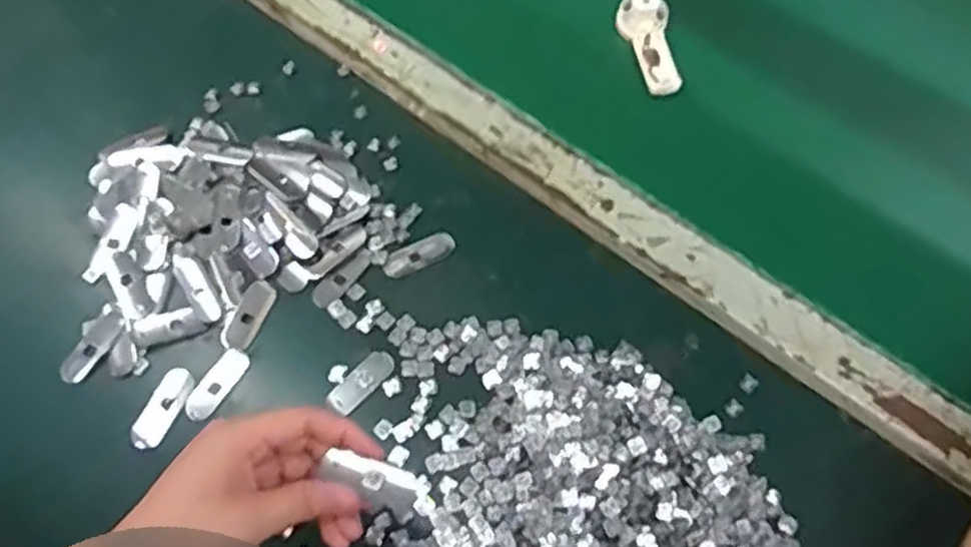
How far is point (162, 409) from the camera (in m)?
0.488
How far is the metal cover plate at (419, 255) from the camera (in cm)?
54.4
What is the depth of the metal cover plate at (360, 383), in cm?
50.1
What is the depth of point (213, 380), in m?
0.496
